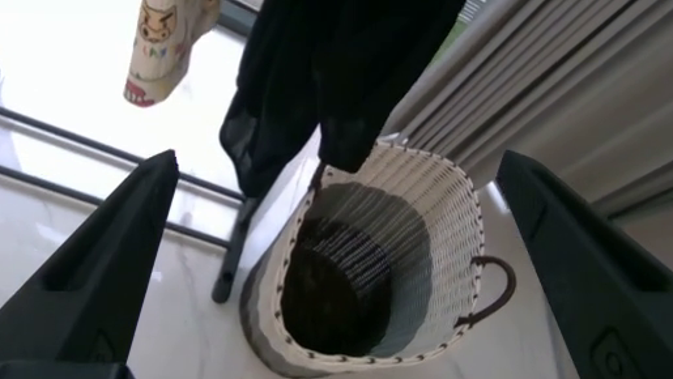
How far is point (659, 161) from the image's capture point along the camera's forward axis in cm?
137.6

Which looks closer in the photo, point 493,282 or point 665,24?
point 665,24

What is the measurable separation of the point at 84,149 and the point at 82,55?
12.41 inches

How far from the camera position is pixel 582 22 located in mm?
1104

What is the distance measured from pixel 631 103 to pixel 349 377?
1112 millimetres

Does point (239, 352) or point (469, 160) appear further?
point (469, 160)

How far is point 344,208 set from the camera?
1044 millimetres

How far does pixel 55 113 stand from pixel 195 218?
44.6 centimetres

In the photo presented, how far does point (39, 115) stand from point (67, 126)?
0.068m

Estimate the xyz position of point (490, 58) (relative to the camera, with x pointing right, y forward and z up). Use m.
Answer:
(0.434, 1.222, 0.373)

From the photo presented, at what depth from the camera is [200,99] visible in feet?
4.120

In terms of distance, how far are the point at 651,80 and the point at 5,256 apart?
65.32 inches

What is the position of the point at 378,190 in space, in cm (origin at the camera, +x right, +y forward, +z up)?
(9.7, 101.6, 0.0)

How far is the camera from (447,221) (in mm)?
983

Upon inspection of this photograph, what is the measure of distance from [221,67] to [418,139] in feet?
2.315

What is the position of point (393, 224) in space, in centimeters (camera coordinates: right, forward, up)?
(14.4, 110.1, -8.6)

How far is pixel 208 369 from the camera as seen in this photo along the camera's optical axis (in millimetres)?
959

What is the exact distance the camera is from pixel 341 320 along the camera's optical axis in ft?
3.764

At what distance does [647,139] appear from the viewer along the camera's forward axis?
134.6cm

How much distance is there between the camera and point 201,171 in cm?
115.1

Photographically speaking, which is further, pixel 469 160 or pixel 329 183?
pixel 469 160
